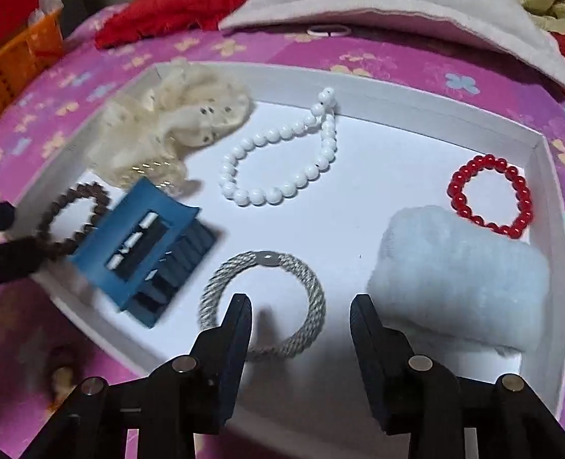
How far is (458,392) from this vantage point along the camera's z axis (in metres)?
0.062

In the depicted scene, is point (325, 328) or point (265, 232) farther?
point (265, 232)

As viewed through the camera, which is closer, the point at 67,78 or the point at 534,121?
the point at 534,121

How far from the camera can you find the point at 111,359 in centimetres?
14.0

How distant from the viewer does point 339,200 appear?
177 mm

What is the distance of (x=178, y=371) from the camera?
74 millimetres

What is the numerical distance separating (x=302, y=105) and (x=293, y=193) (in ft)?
0.290

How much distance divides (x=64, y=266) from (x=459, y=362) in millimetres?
238

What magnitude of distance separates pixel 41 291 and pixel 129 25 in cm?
48.1

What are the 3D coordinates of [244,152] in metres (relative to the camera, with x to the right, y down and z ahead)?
(-0.026, -0.051, 0.205)

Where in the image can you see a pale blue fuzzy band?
(457, 276)

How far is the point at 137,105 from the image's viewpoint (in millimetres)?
219

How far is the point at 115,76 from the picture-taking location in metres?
0.343

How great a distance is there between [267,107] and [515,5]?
31.0cm

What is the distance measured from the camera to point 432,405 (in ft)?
0.195

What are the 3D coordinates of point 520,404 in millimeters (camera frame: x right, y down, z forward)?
(59, 44, 53)

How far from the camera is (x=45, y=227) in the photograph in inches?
7.67

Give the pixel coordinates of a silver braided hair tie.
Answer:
(262, 304)

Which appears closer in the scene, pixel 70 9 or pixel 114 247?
pixel 114 247
